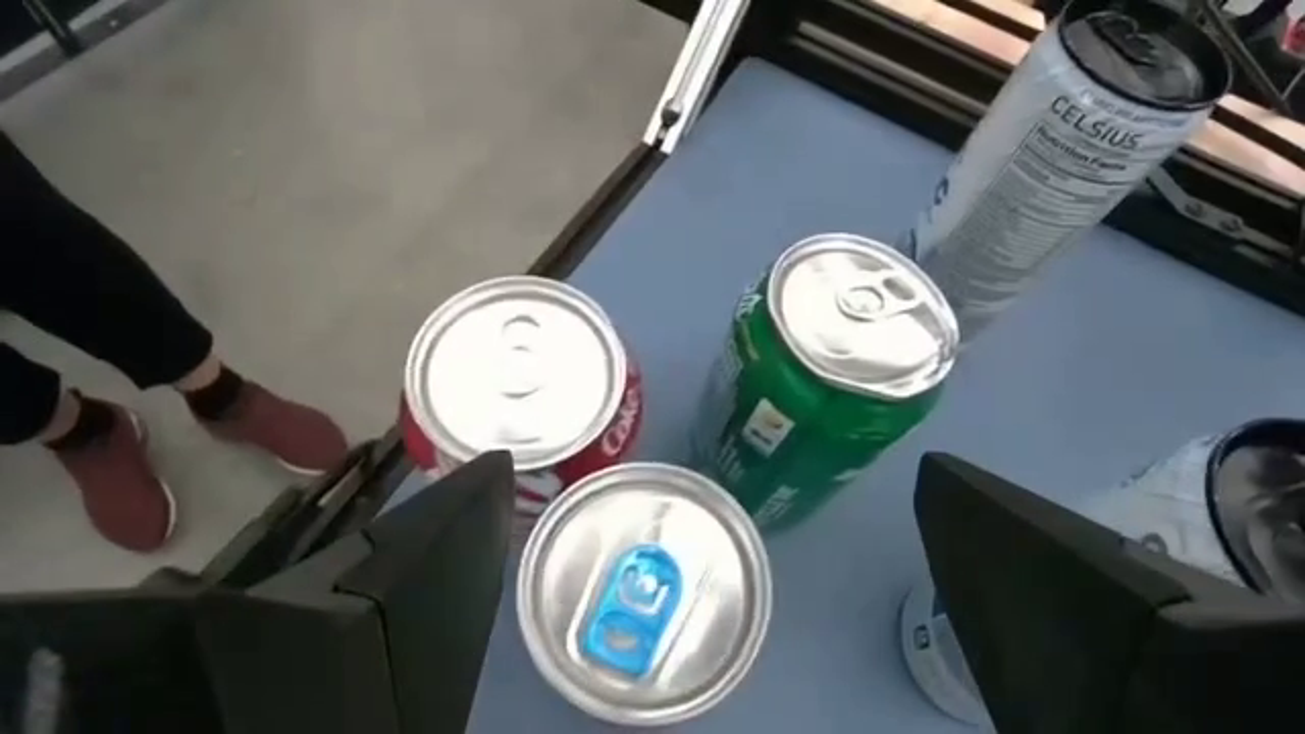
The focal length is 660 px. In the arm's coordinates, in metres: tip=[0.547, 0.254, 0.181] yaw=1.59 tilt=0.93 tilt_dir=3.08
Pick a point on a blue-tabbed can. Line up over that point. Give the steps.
Blue-tabbed can: at (643, 594)
Spot straight below the gripper: (691, 549)
Gap right in the picture ≈ -0.010 m
Gap up in the picture ≈ -0.010 m
Picture right, in the arm's axes = (cos(yaw), sin(yaw)) = (cos(1.59), sin(1.59)) = (-0.019, 1.000)
Picture up, in the arm's axes = (-sin(yaw), cos(yaw)) = (-1.000, -0.019)
Move = gap right × picture right + gap up × picture up = -0.010 × (-0.019, 1.000) + (-0.010) × (-1.000, -0.019) = (0.010, -0.010) m
Goal = tip + move = (0.547, 0.254) + (0.010, -0.010) = (0.557, 0.244) m
Length of the move = √(0.010² + (-0.010)²) = 0.014 m
Already lined up (within 0.02 m)? 0.014 < 0.02, so yes
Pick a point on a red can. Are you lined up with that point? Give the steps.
Red can: at (514, 378)
Spot straight below the gripper: (691, 549)
Gap right in the picture ≈ -0.041 m
Gap up in the picture ≈ 0.041 m
Picture right, in the arm's axes = (cos(yaw), sin(yaw)) = (cos(1.59), sin(1.59)) = (-0.019, 1.000)
Picture up, in the arm's axes = (-sin(yaw), cos(yaw)) = (-1.000, -0.019)
Move = gap right × picture right + gap up × picture up = -0.041 × (-0.019, 1.000) + 0.041 × (-1.000, -0.019) = (-0.040, -0.042) m
Goal = tip + move = (0.547, 0.254) + (-0.040, -0.042) = (0.507, 0.212) m
Length of the move = √((-0.040)² + (-0.042)²) = 0.058 m
Lined up (within 0.02 m)? 0.058 ≥ 0.02, so no
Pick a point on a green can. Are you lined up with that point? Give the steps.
Green can: at (841, 363)
Spot straight below the gripper: (691, 549)
Gap right in the picture ≈ 0.042 m
Gap up in the picture ≈ 0.053 m
Picture right, in the arm's axes = (cos(yaw), sin(yaw)) = (cos(1.59), sin(1.59)) = (-0.019, 1.000)
Picture up, in the arm's axes = (-sin(yaw), cos(yaw)) = (-1.000, -0.019)
Move = gap right × picture right + gap up × picture up = 0.042 × (-0.019, 1.000) + 0.053 × (-1.000, -0.019) = (-0.054, 0.041) m
Goal = tip + move = (0.547, 0.254) + (-0.054, 0.041) = (0.493, 0.295) m
Length of the move = √((-0.054)² + 0.041²) = 0.068 m
Lined up (within 0.02 m)? 0.068 ≥ 0.02, so no
